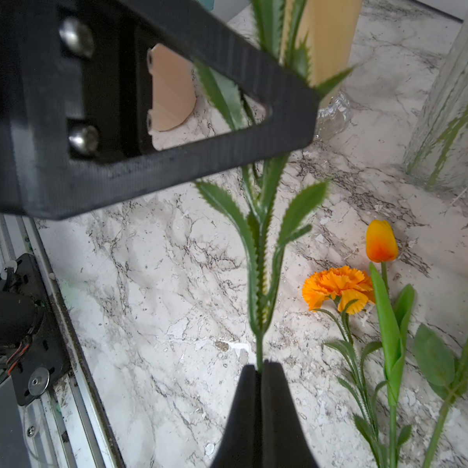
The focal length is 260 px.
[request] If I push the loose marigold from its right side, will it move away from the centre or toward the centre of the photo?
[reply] Toward the centre.
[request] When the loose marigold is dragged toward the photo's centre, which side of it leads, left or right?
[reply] Left.
